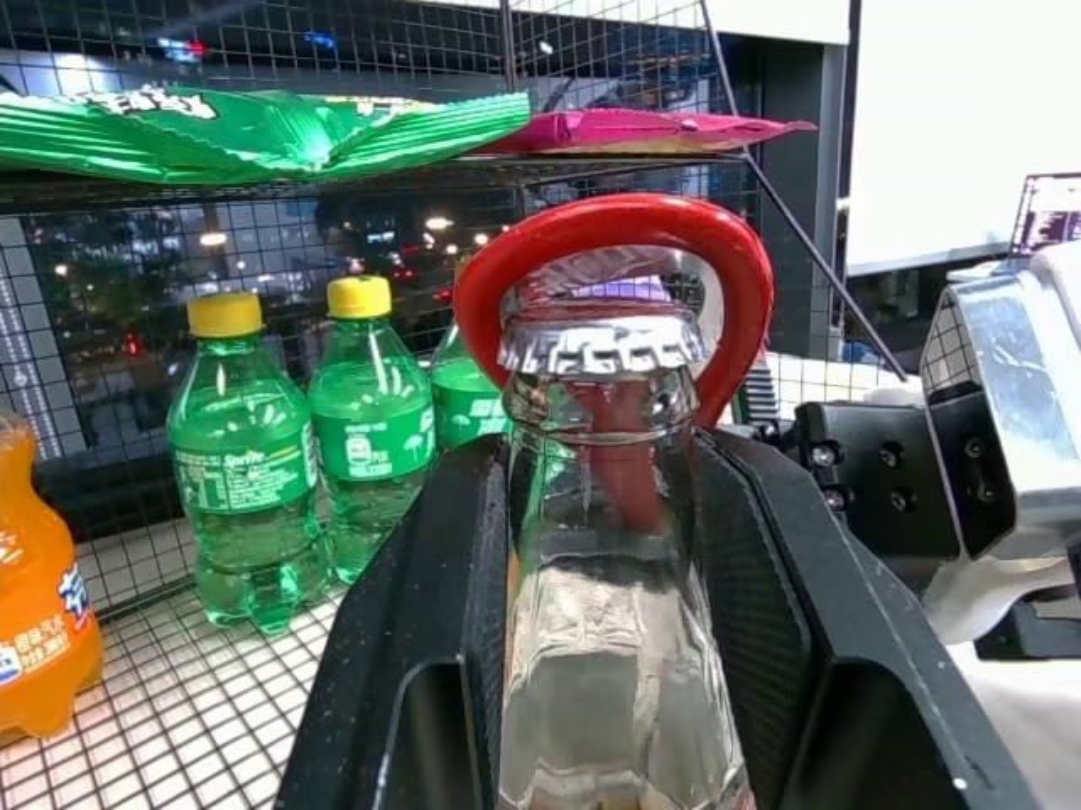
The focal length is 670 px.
The true length of the metal crown cap at x=592, y=336, not its pixel size, is 2.8 centimeters.
The real-world distance between the red bottle opener at x=519, y=262 and the metal crown cap at x=592, y=336 is approximately 1.5 centimeters.
